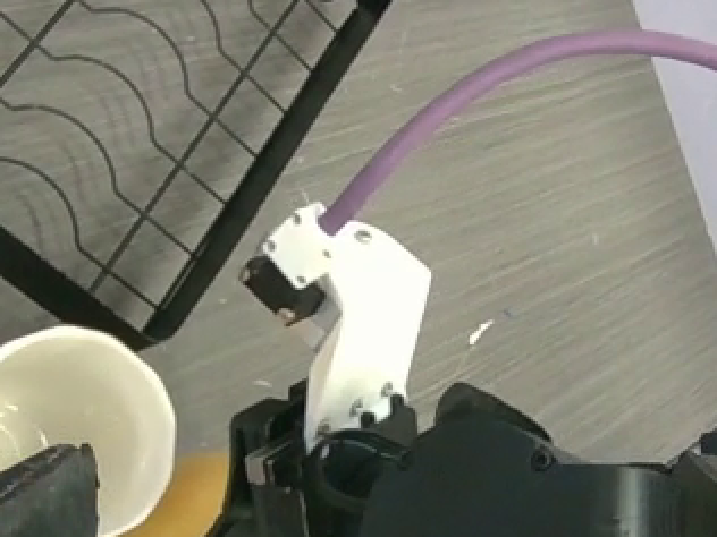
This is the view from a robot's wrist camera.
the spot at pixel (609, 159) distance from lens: 762mm
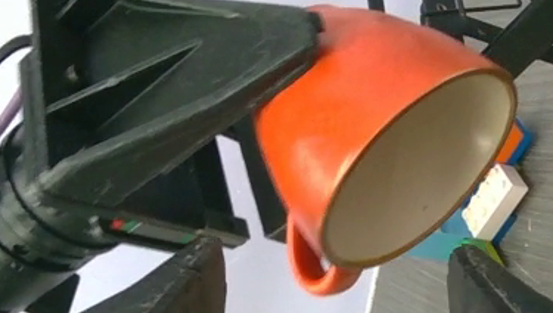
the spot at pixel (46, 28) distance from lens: 198mm
